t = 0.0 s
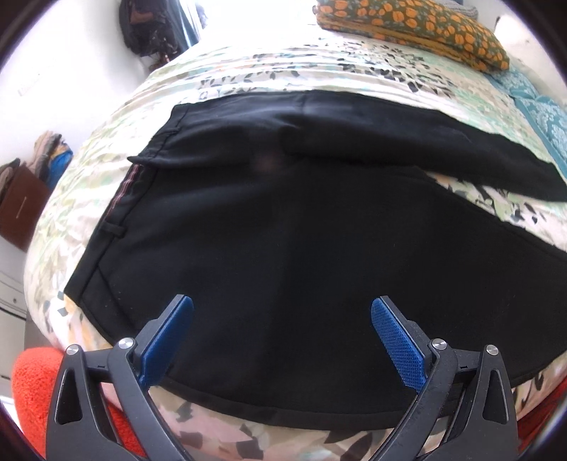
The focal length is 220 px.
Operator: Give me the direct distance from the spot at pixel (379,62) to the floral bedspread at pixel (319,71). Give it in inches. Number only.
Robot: 8.6
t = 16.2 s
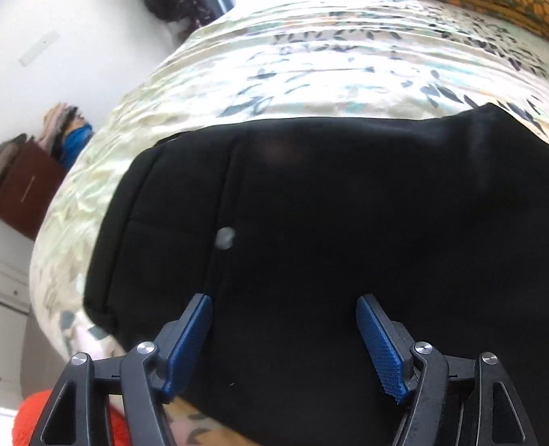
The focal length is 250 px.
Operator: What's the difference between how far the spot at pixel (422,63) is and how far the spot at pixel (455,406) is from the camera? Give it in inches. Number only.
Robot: 6.4
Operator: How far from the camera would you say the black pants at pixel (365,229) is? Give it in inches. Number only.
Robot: 4.4
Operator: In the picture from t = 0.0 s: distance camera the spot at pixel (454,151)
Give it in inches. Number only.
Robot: 7.1
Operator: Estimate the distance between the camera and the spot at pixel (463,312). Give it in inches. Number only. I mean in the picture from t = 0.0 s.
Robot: 4.6
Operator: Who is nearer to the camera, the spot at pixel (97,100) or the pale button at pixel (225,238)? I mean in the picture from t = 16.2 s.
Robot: pale button at pixel (225,238)
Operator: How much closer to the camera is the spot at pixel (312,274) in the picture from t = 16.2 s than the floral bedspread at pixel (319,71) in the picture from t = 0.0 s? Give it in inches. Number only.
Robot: 8.9
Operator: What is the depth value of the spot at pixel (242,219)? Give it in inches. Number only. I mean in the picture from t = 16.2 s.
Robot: 5.0
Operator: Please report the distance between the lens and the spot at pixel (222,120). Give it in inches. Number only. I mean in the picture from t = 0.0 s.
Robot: 8.2
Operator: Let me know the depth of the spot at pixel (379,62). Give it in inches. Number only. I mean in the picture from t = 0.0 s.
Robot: 15.2
